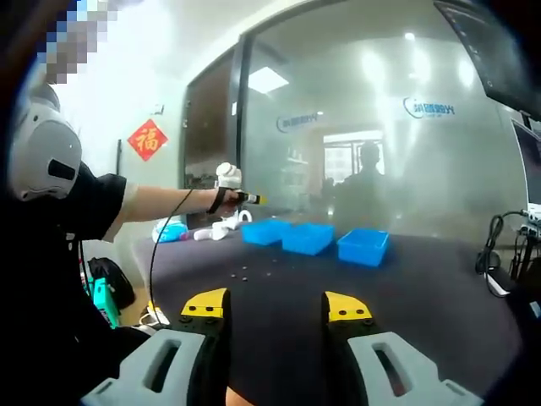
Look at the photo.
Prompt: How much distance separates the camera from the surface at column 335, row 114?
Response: about 68.6 centimetres

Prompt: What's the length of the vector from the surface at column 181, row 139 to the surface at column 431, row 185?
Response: about 207.5 centimetres

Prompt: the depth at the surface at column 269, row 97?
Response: about 89.9 centimetres

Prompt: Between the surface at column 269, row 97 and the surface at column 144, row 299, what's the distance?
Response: about 186.5 centimetres

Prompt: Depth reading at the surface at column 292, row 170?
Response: about 87.4 centimetres

